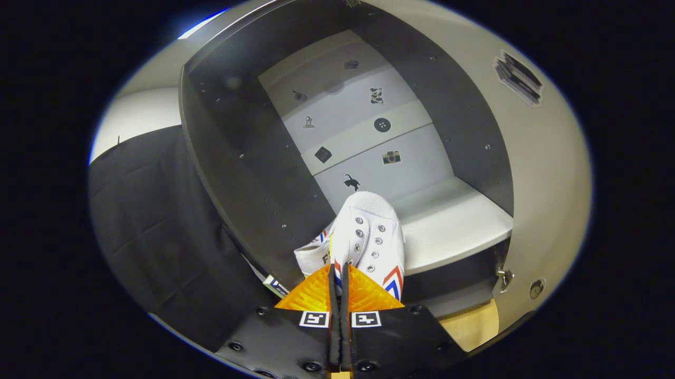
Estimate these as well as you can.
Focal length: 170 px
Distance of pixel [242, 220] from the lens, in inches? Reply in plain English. Pixel [242, 220] is at a depth of 8.3 inches.
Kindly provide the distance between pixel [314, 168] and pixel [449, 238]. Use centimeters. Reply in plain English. The segment joining pixel [314, 168] and pixel [449, 238] has a length of 35.8 centimeters.
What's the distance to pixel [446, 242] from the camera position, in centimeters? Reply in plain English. From where the picture was taken, pixel [446, 242] is about 19.1 centimeters away.
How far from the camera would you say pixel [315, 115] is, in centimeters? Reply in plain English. From the viewpoint of this photo, pixel [315, 115] is 39.3 centimeters away.
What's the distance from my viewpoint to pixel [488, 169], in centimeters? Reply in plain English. Looking through the camera, pixel [488, 169] is about 18.2 centimeters away.
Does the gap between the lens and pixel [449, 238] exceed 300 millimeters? no
